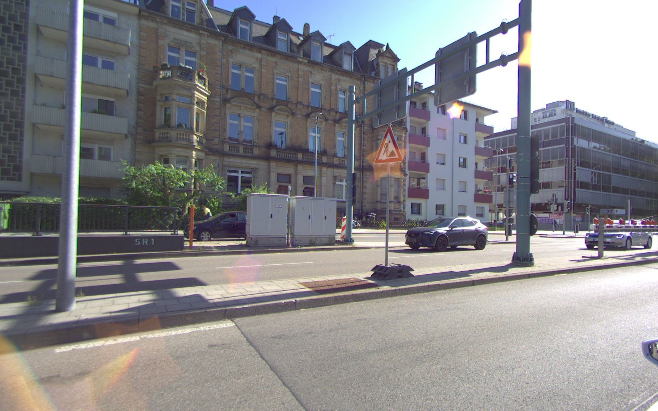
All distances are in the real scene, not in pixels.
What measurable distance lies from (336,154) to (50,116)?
2045cm

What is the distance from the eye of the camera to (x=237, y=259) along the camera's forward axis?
11.1 metres

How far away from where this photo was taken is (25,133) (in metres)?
20.1

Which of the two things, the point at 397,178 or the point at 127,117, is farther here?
the point at 397,178

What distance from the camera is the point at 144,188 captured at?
19115mm

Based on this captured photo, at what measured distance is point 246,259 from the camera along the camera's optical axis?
10966 millimetres

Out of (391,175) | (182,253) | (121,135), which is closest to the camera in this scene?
(182,253)

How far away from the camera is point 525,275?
792 cm

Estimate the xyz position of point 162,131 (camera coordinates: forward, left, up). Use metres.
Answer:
(22.63, 11.31, 4.91)

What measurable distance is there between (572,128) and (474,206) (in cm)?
2472

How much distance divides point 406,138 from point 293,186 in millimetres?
13938

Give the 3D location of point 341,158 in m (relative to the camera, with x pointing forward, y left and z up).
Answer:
(31.80, -0.90, 4.52)

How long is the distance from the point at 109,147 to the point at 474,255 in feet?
75.7

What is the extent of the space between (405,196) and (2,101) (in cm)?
3187

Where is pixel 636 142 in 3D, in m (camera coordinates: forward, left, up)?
(64.30, -58.14, 12.03)

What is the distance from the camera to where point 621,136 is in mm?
60908

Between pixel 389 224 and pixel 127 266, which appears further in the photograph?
pixel 389 224

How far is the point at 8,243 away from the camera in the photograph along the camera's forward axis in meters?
10.1

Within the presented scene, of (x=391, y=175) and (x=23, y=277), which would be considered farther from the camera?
(x=391, y=175)

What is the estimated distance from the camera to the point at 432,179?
3739 centimetres

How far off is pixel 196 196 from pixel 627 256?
22.7 meters

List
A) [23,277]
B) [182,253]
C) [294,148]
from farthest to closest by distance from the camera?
1. [294,148]
2. [182,253]
3. [23,277]

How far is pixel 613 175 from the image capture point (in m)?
59.2
